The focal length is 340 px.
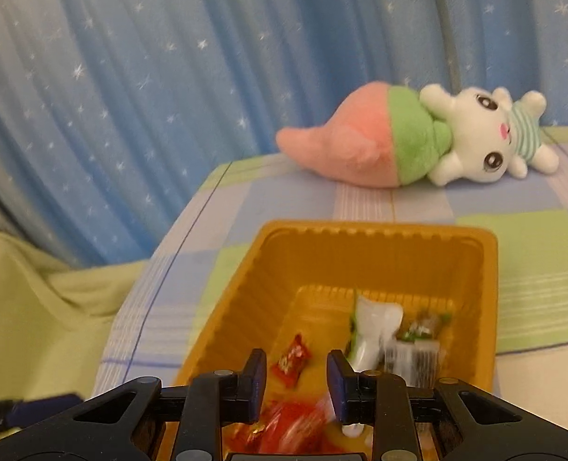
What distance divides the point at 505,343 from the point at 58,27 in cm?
91.6

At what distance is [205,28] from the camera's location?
1.795 ft

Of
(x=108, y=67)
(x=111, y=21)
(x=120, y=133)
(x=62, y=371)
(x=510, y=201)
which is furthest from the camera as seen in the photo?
(x=62, y=371)

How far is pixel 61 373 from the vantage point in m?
0.856

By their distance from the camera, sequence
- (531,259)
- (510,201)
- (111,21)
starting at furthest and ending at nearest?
(111,21)
(510,201)
(531,259)

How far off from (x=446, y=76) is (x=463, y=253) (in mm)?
397

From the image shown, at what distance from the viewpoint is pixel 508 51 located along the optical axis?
487mm

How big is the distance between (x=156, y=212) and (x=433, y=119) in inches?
27.50

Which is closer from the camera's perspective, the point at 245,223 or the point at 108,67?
the point at 245,223

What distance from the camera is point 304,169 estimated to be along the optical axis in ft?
1.821

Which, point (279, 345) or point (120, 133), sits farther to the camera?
point (120, 133)

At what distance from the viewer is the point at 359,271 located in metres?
0.311

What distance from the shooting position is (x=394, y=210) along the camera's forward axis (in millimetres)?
406

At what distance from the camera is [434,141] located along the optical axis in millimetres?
370

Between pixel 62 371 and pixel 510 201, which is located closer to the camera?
pixel 510 201

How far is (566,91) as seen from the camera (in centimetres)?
44.2

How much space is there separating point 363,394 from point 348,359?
173 mm

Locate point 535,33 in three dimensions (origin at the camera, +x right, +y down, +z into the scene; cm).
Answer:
(42.8, -36.6, 41.9)

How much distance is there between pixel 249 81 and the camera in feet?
2.032

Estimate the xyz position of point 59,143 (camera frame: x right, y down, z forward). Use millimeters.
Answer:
(-623, -262, 809)

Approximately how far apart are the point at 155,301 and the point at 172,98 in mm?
443

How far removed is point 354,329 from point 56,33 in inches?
31.95

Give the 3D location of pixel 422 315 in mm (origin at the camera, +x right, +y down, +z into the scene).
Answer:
(114, 68, 265)
